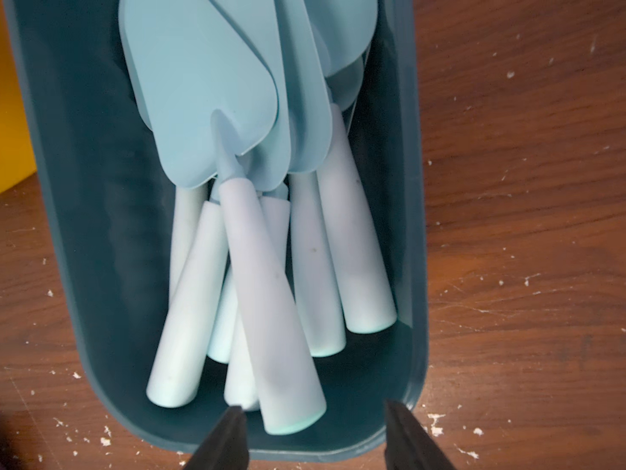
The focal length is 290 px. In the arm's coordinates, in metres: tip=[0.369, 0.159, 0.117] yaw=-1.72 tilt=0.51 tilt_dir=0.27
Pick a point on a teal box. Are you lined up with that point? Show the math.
Teal box: at (83, 222)
Going straight down, the gripper lands at: (332, 361)
Error right in the picture ≈ -0.119 m
Error up in the picture ≈ 0.066 m
Picture right, in the arm's axes = (cos(yaw), sin(yaw)) = (cos(-1.72), sin(-1.72)) = (-0.149, -0.989)
Picture up, in the arm's axes = (-sin(yaw), cos(yaw)) = (0.989, -0.149)
Move = error right × picture right + error up × picture up = -0.119 × (-0.149, -0.989) + 0.066 × (0.989, -0.149) = (0.083, 0.108) m
Goal = tip + move = (0.369, 0.159) + (0.083, 0.108) = (0.452, 0.267) m
Length of the move = √(0.083² + 0.108²) = 0.136 m
Lined up (within 0.02 m)? 0.136 ≥ 0.02, so no
